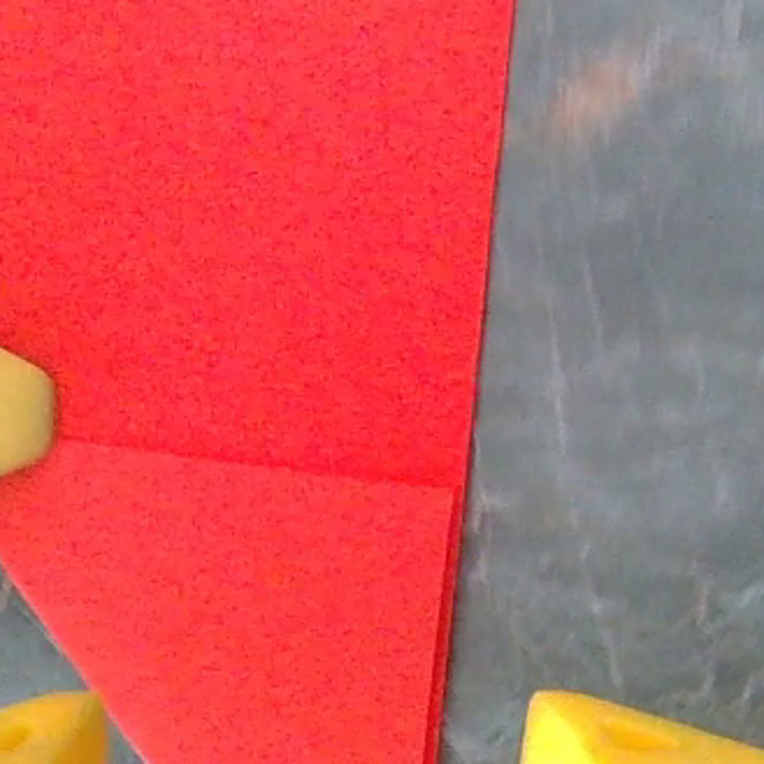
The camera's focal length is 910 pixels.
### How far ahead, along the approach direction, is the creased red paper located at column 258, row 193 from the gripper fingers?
4.0 in

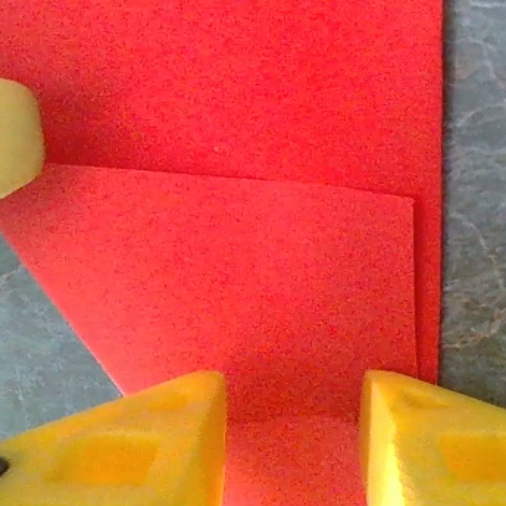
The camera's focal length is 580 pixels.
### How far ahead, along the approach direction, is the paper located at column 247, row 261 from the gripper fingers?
0.5 in

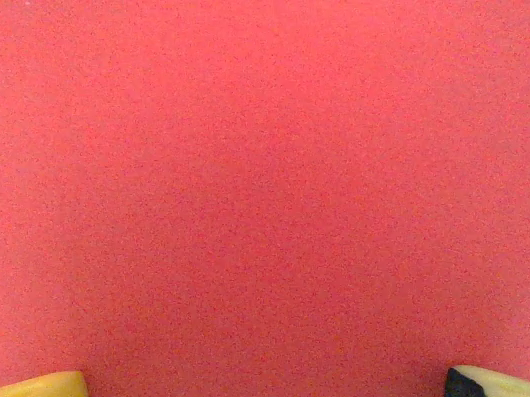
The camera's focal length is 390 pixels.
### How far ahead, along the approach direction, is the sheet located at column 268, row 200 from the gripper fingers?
0.3 in

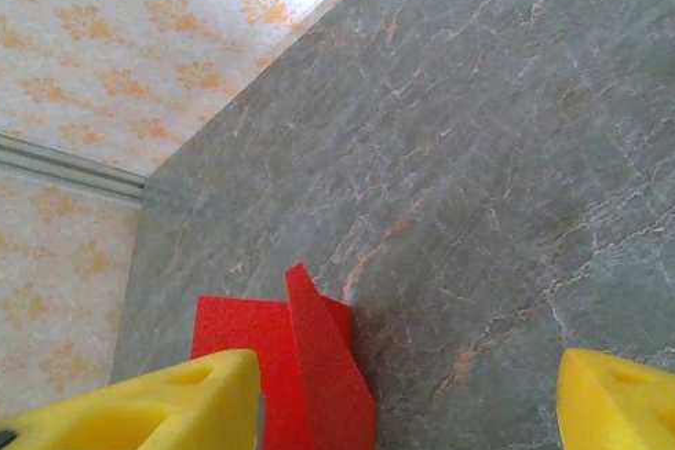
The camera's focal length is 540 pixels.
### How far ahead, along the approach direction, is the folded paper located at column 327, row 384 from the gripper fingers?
5.8 in

